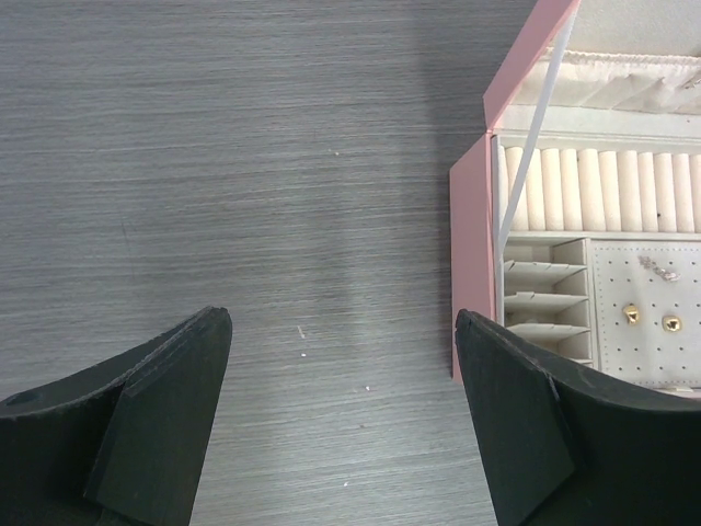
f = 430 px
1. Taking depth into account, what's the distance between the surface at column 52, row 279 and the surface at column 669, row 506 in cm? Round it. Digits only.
37
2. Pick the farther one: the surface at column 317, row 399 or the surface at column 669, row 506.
surface at column 317, row 399
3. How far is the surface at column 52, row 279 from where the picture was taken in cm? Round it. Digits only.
32
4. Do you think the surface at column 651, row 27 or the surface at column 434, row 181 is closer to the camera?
surface at column 651, row 27
